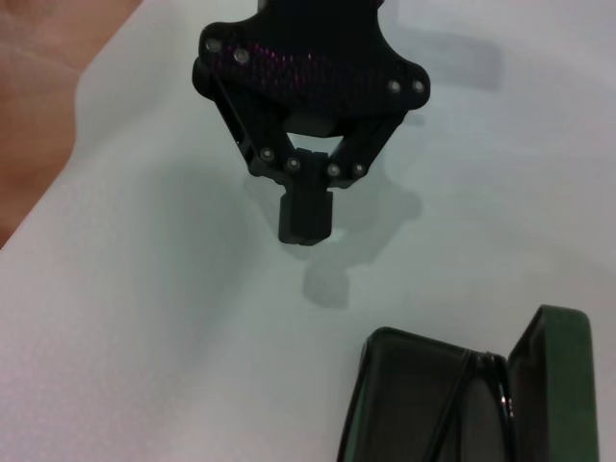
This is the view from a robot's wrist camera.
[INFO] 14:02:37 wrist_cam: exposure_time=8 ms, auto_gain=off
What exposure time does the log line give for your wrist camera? 8 ms
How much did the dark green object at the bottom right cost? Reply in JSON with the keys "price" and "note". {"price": null, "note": "I can't tell the price from a photo."}
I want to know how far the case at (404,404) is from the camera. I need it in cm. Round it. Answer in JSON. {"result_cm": 26}
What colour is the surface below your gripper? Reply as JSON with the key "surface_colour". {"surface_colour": "white"}
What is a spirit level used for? A spirit level is used to check whether a surface is perfectly horizontal or vertical.
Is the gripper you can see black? Yes, it's black.
